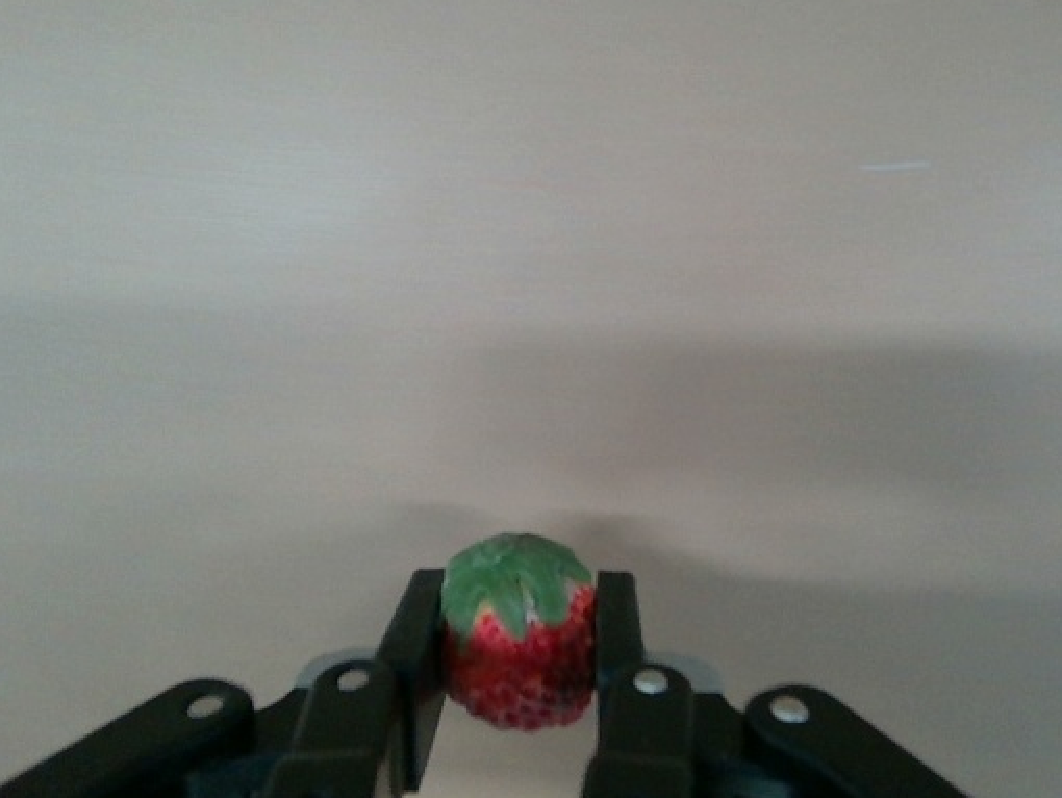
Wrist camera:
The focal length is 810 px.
The true width of the small red strawberry at pixel (517,594) is 2.5 cm.
